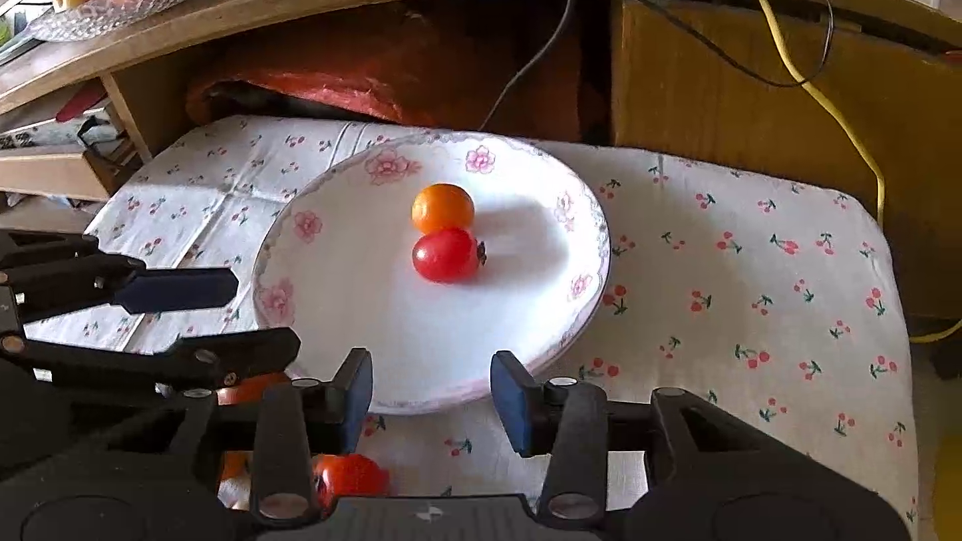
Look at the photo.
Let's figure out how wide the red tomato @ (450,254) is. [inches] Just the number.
1.4
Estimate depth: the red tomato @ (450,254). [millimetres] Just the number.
243
